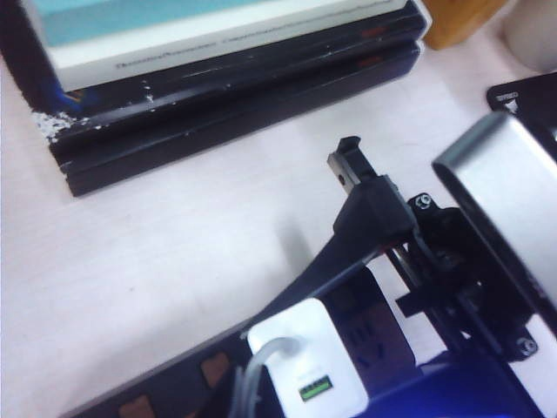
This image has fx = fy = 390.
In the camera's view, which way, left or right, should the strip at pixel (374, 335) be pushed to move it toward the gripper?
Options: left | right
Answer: left
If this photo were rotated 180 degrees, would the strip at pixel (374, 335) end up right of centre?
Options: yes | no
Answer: no
